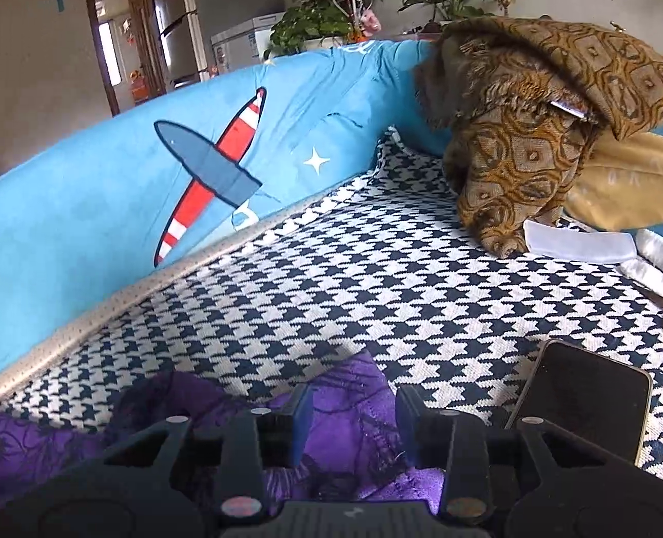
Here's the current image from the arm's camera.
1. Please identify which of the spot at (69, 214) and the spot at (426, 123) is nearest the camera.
spot at (69, 214)
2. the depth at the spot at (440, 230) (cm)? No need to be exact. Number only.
34
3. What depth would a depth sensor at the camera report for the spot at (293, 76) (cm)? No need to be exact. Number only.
39
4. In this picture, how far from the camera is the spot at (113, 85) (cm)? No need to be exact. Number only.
325
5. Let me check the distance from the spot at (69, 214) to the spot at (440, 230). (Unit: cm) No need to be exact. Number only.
35
